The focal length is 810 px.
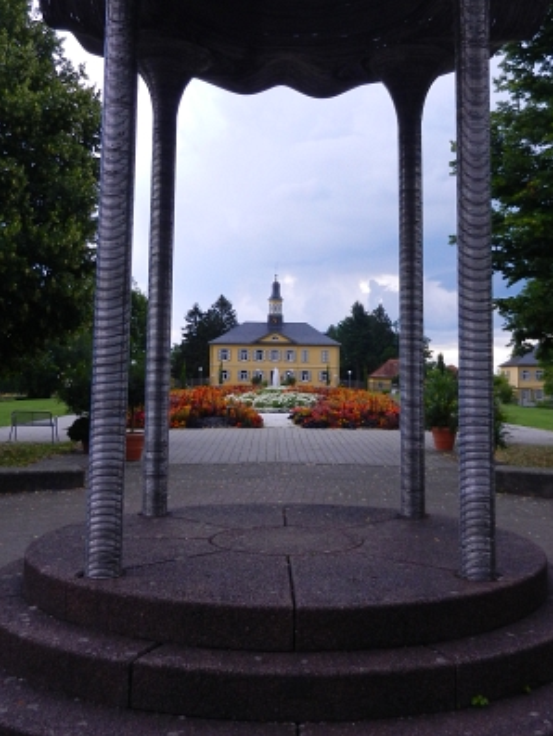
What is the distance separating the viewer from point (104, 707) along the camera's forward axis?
3.93 m

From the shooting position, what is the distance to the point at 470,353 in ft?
16.4

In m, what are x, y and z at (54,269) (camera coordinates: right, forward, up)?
(-4.47, 16.23, 1.99)

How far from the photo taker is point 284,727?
12.3 feet

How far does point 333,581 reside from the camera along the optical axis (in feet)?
15.4

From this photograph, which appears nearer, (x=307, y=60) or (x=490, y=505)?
(x=490, y=505)

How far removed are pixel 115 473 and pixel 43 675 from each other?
4.06 feet

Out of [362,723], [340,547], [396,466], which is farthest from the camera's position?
[396,466]

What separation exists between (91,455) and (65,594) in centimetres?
83

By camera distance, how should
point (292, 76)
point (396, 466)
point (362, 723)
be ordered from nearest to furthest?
point (362, 723) → point (292, 76) → point (396, 466)

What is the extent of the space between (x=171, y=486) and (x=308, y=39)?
8.56 meters

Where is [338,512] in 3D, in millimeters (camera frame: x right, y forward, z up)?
(556, 7300, -1278)

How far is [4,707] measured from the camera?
3.90m

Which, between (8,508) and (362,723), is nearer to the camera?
(362,723)

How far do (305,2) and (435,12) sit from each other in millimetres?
1271

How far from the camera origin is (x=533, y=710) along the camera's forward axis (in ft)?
12.8

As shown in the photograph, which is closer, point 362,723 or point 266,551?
point 362,723

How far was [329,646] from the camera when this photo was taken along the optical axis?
13.5 ft

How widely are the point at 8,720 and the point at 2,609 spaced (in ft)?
3.81

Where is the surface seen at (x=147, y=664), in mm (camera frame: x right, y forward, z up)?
(-601, 3921, -1380)

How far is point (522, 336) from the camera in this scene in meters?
18.5

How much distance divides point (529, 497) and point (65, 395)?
36.8 ft

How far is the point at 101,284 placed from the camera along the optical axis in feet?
16.4
